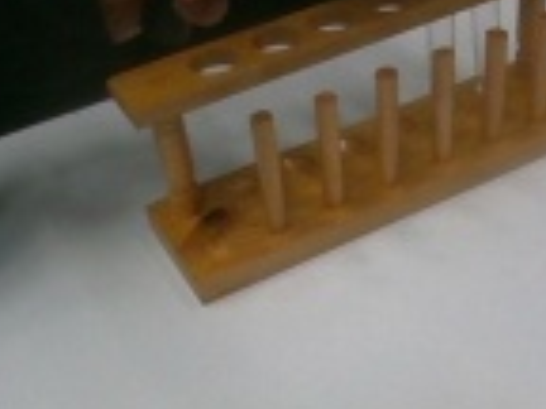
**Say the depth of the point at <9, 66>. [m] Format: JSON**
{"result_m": 0.366}

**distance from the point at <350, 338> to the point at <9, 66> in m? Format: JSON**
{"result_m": 0.188}

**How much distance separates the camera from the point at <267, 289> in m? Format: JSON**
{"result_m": 0.368}

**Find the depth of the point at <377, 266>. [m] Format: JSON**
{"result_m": 0.370}

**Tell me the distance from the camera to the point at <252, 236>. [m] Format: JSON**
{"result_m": 0.376}

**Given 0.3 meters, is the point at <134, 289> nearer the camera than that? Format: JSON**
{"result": false}

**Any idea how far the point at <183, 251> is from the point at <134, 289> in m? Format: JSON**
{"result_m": 0.030}

